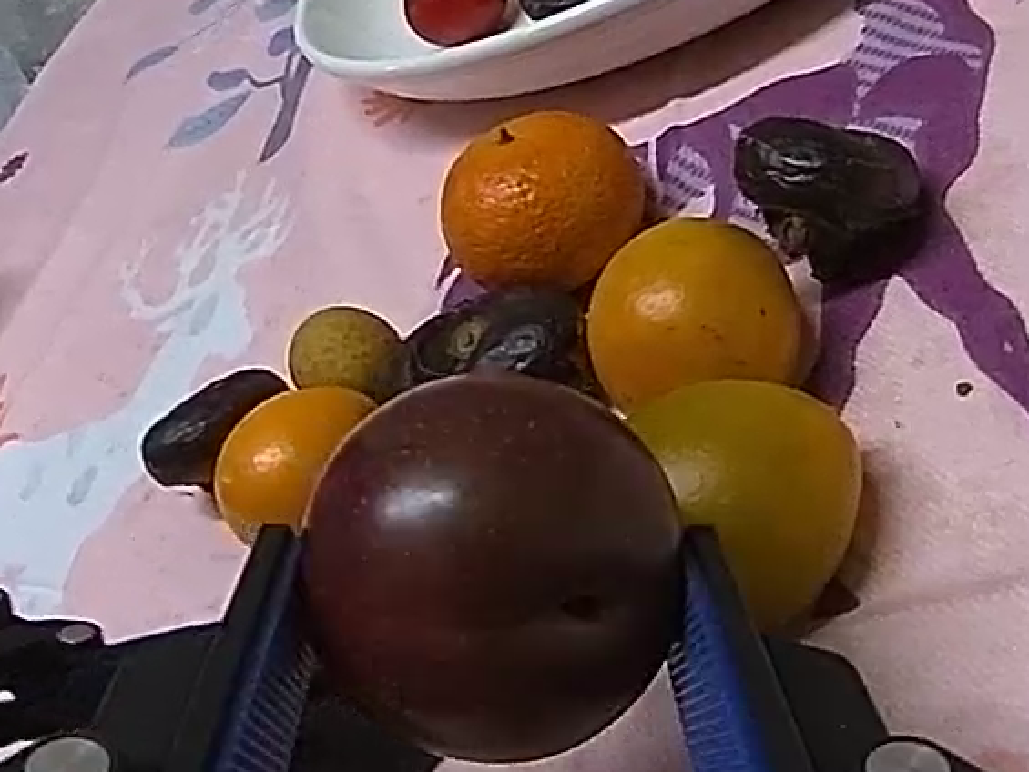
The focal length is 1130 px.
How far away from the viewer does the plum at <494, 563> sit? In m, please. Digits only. 0.103
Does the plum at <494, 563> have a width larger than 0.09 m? nope
